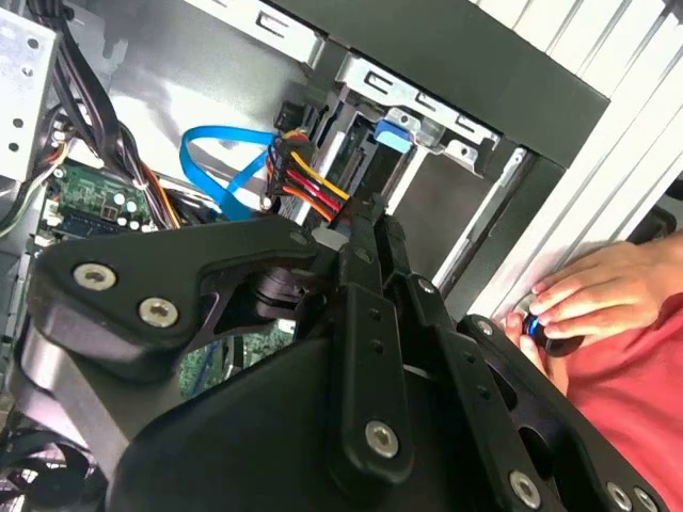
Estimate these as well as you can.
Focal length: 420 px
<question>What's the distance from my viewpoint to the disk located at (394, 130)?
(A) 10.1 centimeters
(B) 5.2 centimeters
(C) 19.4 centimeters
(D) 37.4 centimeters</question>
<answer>C</answer>
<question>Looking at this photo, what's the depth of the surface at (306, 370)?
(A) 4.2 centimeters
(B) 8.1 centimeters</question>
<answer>B</answer>
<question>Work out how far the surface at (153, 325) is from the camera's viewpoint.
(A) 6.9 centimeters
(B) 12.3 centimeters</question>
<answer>A</answer>
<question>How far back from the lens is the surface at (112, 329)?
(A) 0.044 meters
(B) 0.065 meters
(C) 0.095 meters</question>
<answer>B</answer>
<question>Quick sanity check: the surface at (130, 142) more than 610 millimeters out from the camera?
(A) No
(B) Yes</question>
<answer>A</answer>
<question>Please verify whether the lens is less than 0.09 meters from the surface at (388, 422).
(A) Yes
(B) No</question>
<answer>A</answer>
